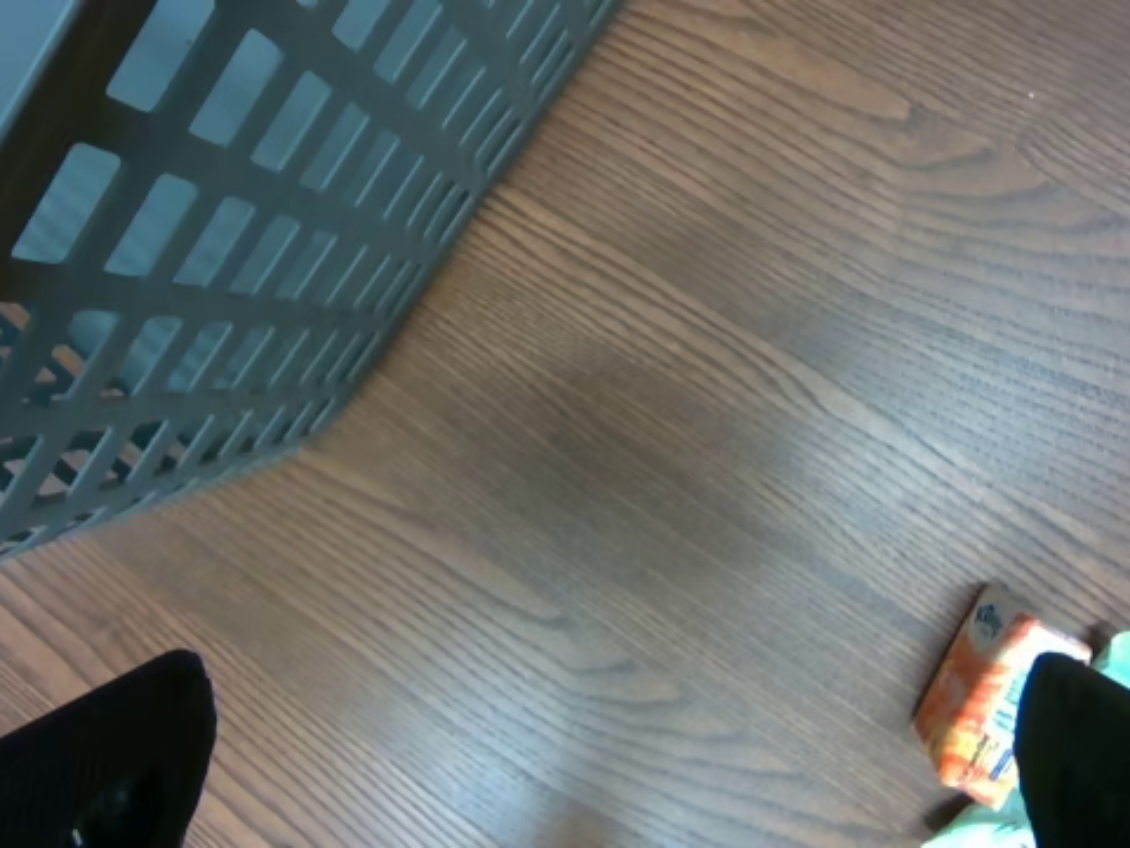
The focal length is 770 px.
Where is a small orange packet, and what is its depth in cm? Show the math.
Location: (968, 707)
Edge pixels: (943, 783), (1038, 620)
Size in pixels = √((1038 - 943)² + (783 - 620)²) = 189 px
True size ≈ 7.4 cm
Depth = focal length × true size / size in pixels = 770 × 7.4 / 189 = 30.1 cm
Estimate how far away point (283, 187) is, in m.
0.20
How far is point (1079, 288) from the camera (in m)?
0.33
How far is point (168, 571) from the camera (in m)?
0.41
